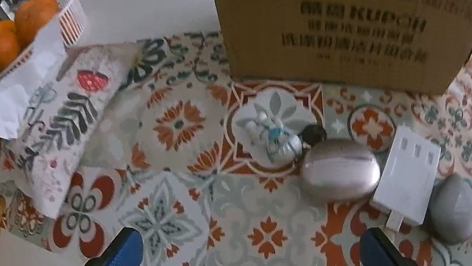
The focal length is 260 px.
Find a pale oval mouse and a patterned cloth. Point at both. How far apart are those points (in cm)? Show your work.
Pale oval mouse: pixel (340, 168), depth ≈ 18.7 cm
Patterned cloth: pixel (171, 166), depth ≈ 23.2 cm
Offset in the image plane ≈ 13.8 cm
Depth offset = 23.2 - 18.7 = 4.5 cm
Total distance = √(offset in the image plane² + depth offset²) = √(13.8² + 4.5²) = 14.5 cm
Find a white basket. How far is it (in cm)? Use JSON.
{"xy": [72, 15], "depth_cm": 32.3}
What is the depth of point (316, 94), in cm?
24.8
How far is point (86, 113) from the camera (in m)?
0.234
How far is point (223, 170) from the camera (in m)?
0.225
